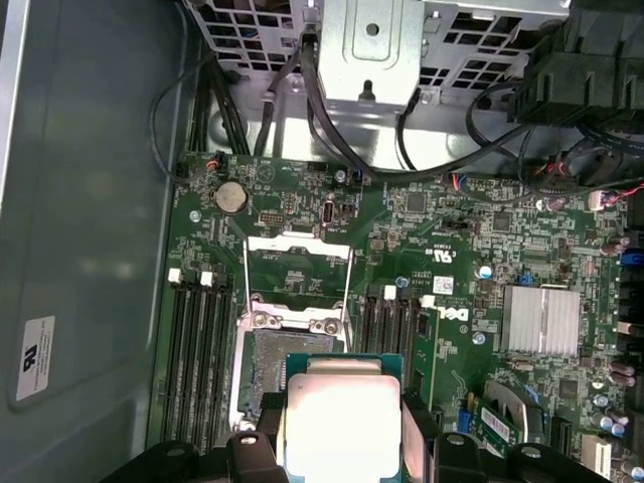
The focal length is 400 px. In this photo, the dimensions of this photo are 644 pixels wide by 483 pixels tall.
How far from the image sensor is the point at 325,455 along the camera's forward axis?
0.478 ft

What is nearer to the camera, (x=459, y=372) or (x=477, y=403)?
(x=477, y=403)

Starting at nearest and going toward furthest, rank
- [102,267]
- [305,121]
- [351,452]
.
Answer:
[351,452] → [102,267] → [305,121]

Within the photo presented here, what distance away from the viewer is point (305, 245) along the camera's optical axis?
10.46 inches

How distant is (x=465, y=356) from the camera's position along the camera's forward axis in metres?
0.26

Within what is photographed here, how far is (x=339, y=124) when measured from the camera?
0.935ft

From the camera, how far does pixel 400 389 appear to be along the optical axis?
14.9 cm

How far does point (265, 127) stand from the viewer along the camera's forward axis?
0.28m

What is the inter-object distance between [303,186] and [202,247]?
7.8 cm

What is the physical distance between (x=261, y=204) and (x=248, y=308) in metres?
0.07

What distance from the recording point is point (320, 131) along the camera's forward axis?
28.1cm

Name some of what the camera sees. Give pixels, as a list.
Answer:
- cpu cover [300, 243]

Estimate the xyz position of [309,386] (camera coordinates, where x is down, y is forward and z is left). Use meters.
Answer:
(0.052, 0.147, 0.004)

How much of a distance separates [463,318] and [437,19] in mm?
177

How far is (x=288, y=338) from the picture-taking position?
25.9 centimetres

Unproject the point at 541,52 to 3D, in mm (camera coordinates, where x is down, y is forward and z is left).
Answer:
(-102, 209, -118)

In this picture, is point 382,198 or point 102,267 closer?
point 102,267

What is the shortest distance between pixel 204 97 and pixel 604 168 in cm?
27.8
